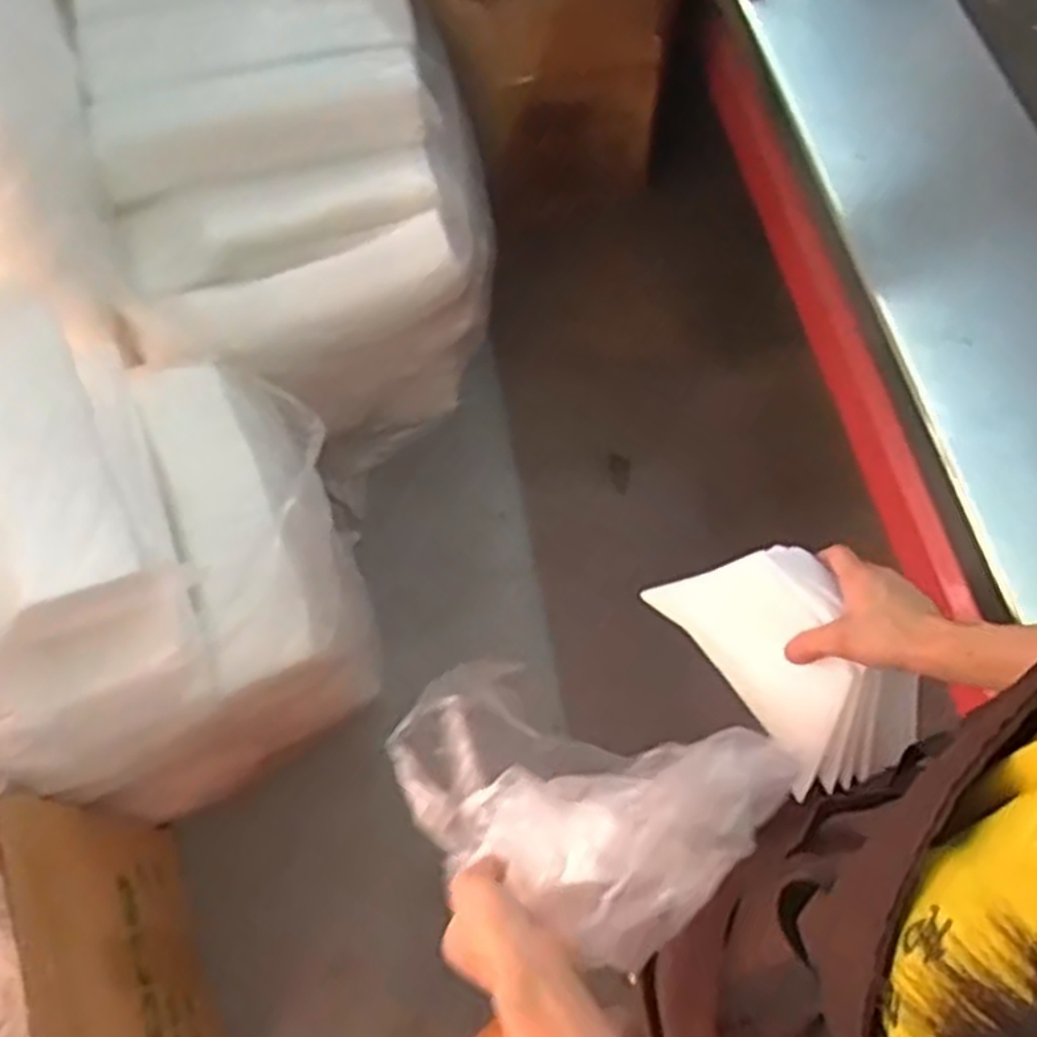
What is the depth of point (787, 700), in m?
0.664
